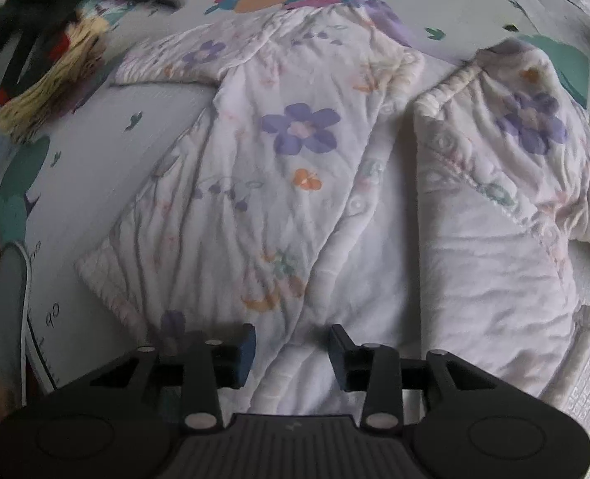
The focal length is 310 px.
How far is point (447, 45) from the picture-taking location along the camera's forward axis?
23.2cm

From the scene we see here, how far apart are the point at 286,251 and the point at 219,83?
19.2cm

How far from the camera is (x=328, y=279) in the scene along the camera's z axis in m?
0.17

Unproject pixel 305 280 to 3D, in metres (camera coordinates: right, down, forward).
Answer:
(0.006, 0.023, 0.169)

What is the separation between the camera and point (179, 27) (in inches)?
14.45

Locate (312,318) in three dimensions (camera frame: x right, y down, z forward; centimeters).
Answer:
(1.0, 4.2, 16.3)

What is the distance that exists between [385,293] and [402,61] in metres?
0.20

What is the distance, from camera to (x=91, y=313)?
21.2cm

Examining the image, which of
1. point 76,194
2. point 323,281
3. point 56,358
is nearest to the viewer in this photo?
point 323,281

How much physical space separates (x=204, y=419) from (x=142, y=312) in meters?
0.15

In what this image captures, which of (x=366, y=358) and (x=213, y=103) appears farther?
(x=213, y=103)

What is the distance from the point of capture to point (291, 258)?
175mm

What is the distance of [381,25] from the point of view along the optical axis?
0.742 ft

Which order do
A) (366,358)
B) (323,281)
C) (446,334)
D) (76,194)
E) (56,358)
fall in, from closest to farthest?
(366,358) → (446,334) → (323,281) → (56,358) → (76,194)

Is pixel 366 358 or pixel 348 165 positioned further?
pixel 348 165

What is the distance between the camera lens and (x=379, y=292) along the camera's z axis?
162mm

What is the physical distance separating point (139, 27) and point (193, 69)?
0.34 m

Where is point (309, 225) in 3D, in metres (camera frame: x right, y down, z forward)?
(0.008, -0.008, 0.179)

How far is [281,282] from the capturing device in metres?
0.17

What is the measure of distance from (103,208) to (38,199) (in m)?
0.17

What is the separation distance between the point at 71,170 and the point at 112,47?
1.042ft

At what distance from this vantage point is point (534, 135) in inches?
6.01

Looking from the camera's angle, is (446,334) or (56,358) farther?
(56,358)
